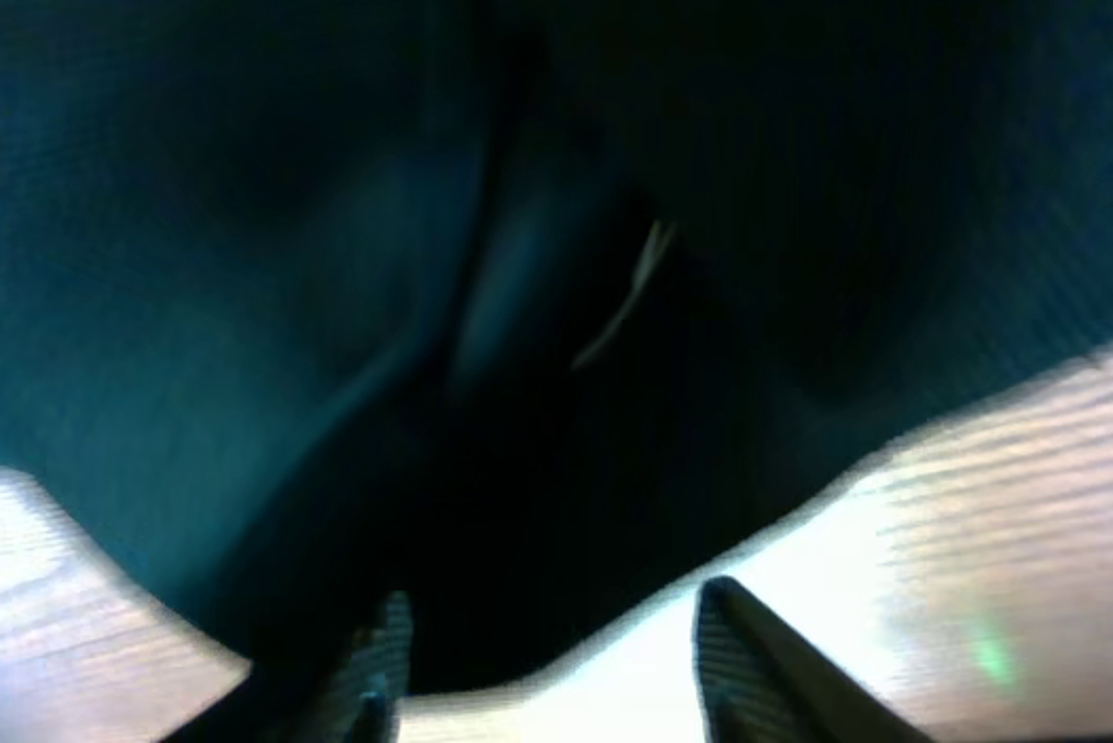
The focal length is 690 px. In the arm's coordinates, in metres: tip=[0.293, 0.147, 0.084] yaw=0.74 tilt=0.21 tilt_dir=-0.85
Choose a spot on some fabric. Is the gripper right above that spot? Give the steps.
Fabric: at (269, 204)
Where the gripper would land: (551, 287)
Gap right in the image ≈ -0.066 m
Gap up in the image ≈ 0.018 m
Image right, in the arm's axes = (cos(yaw), sin(yaw)) = (cos(0.74), sin(0.74)) = (0.738, 0.674)
Image up, in the arm's axes = (-sin(yaw), cos(yaw)) = (-0.674, 0.738)
Move = gap right × image right + gap up × image up = -0.066 × (0.738, 0.674) + 0.018 × (-0.674, 0.738) = (-0.061, -0.031) m
New position = tip + move = (0.293, 0.147) + (-0.061, -0.031) = (0.232, 0.116) m
Distance to move = √((-0.061)² + (-0.031)²) = 0.068 m
Lined up (within 0.02 m)? 0.068 ≥ 0.02, so no
